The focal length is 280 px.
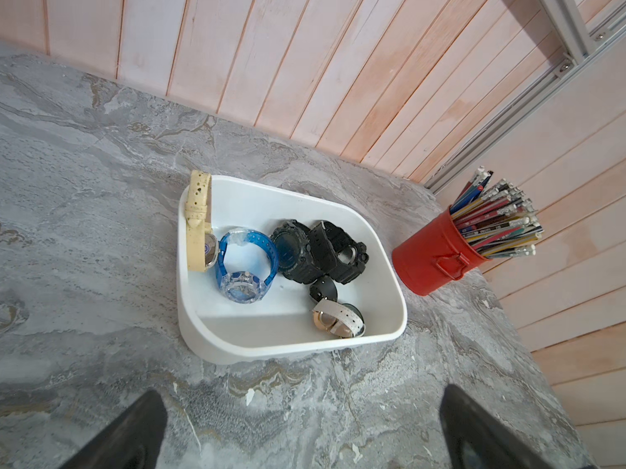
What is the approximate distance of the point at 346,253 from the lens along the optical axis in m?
0.358

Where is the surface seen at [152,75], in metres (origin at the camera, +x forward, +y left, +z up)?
(0.382, 0.222, 0.206)

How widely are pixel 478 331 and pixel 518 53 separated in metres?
0.499

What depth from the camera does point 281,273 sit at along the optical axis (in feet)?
1.052

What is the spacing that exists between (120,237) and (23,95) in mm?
176

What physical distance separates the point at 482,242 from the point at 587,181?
15.13 inches

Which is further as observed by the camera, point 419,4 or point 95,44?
point 419,4

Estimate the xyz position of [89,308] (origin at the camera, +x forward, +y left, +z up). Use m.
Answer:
(0.205, 0.171, -0.053)

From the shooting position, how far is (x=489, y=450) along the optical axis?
0.072m

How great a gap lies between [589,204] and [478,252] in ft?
1.198

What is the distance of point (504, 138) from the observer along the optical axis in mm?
682

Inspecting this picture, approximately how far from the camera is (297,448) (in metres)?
0.234

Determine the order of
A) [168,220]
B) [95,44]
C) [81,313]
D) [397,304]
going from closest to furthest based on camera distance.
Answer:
[81,313] → [168,220] → [397,304] → [95,44]

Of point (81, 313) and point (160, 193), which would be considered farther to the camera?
point (160, 193)

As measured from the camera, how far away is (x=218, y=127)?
1.354 feet

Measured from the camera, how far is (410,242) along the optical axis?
456mm

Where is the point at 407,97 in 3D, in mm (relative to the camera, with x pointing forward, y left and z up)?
(551, -180, 246)

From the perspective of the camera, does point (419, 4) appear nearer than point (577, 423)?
Yes

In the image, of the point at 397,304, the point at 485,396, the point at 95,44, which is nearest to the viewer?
the point at 397,304

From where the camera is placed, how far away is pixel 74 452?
16.2 centimetres

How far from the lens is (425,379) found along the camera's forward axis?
365 mm

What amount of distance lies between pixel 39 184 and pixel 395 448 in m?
0.408

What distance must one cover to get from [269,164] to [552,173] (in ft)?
1.973
